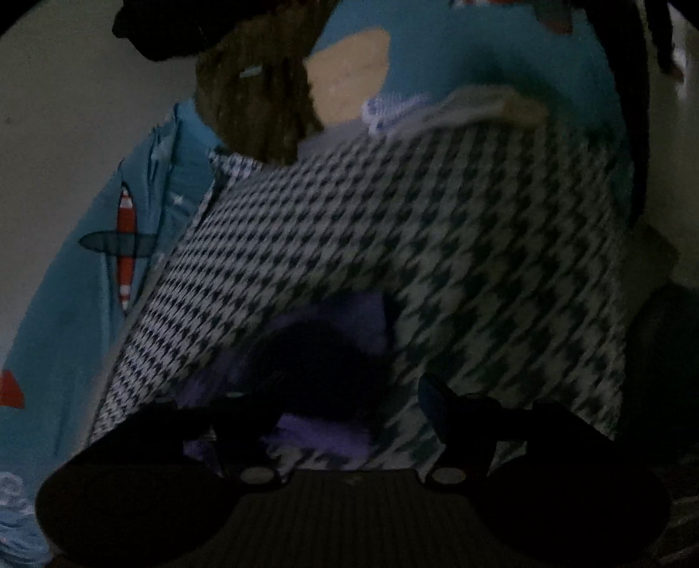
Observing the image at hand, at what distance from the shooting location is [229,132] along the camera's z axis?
33.9 centimetres

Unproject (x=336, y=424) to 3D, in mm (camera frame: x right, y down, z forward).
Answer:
(-9, 64, 167)

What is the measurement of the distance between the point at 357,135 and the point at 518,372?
310mm

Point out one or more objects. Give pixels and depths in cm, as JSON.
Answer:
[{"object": "garment", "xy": [345, 315], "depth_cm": 20.2}]

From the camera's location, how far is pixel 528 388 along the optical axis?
14.2 centimetres

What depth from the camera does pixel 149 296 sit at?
404 millimetres

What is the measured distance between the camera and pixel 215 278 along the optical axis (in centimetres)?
32.6

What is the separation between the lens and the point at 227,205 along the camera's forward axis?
42.8 centimetres

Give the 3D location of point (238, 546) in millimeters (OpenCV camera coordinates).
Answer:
(-17, 36, 37)

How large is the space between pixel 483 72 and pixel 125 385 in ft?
1.710

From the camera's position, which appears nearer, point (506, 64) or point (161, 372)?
point (506, 64)

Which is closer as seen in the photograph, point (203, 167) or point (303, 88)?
point (303, 88)

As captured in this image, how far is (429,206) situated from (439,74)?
16.3 cm

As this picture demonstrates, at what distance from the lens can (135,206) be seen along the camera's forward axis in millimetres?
413

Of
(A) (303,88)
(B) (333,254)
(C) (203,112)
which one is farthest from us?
(C) (203,112)

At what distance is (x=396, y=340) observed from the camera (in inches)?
7.32

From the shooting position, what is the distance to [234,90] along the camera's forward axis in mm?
297

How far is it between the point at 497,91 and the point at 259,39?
257mm
